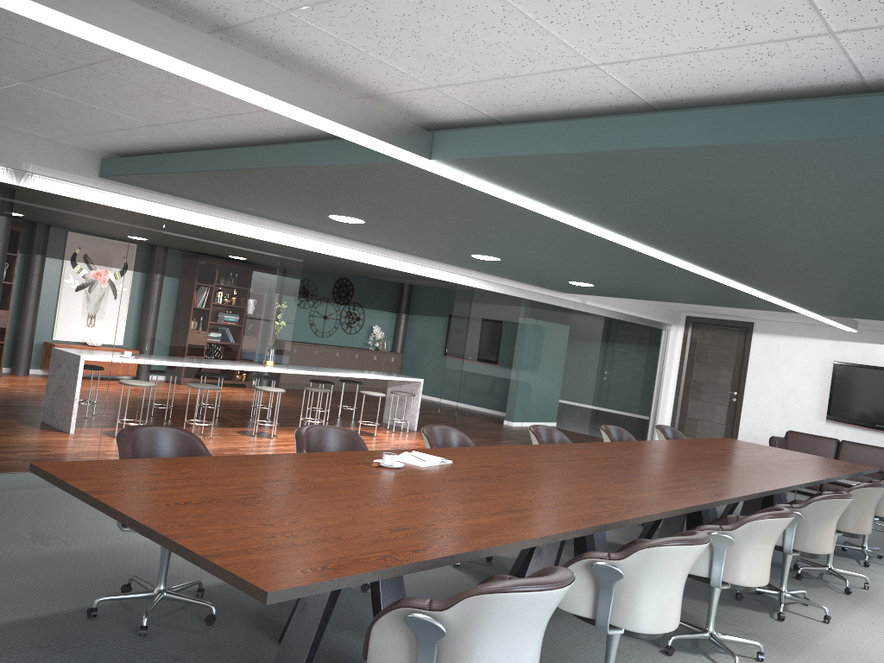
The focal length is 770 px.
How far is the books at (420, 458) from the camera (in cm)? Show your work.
Edge pixels: (400, 453), (450, 464)
True size: about 25.5 cm
Size in the image = sqrt((450 - 400)^2 + (464 - 453)^2) = 51 px
Depth = focal length * true size / size in the image = 770 * 25.5 / 51 = 385.0 cm
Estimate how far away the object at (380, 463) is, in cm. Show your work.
Edge pixels: (368, 462), (397, 462)
True size: about 13.4 cm
Size in the image = 397 - 368 = 29 px
Depth = focal length * true size / size in the image = 770 * 13.4 / 29 = 355.8 cm
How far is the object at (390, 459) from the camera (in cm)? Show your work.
Edge pixels: (374, 459), (404, 465)
True size: about 14.3 cm
Size in the image = sqrt((404 - 374)^2 + (465 - 459)^2) = 31 px
Depth = focal length * true size / size in the image = 770 * 14.3 / 31 = 355.2 cm
